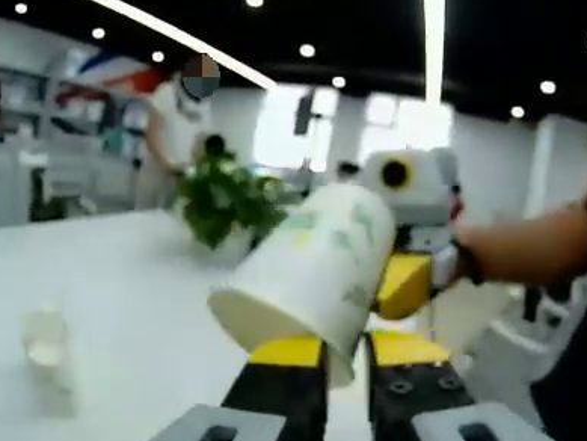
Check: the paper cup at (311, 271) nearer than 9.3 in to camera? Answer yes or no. yes
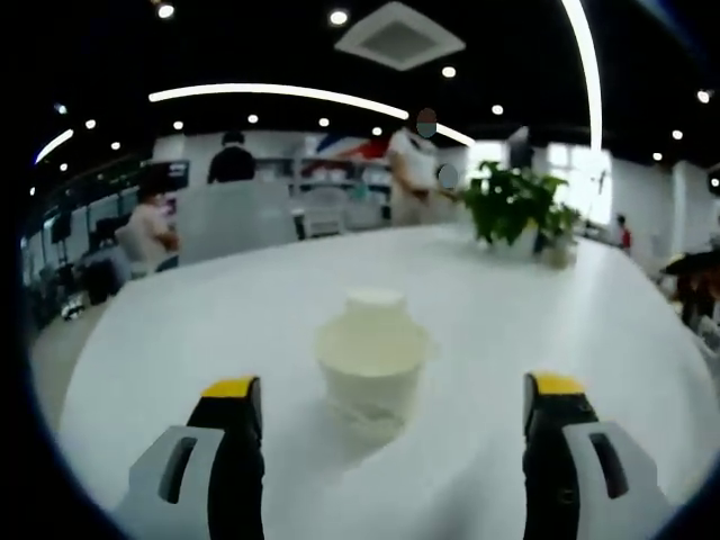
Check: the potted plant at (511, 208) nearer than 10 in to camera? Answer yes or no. no
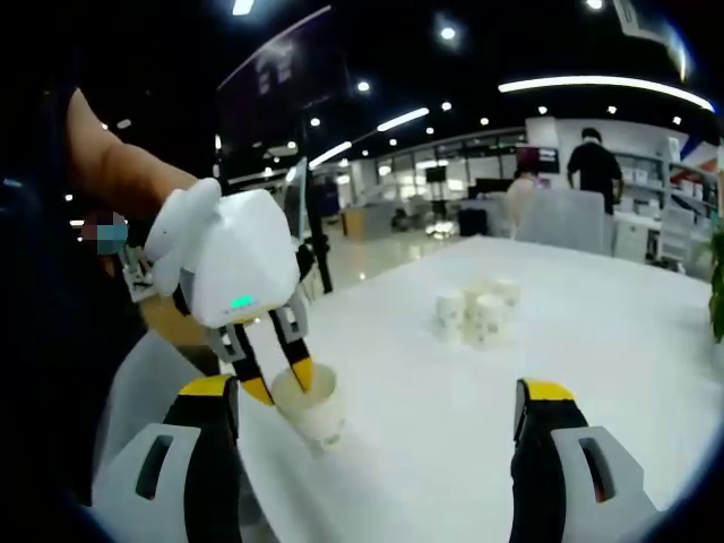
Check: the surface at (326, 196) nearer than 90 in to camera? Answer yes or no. no
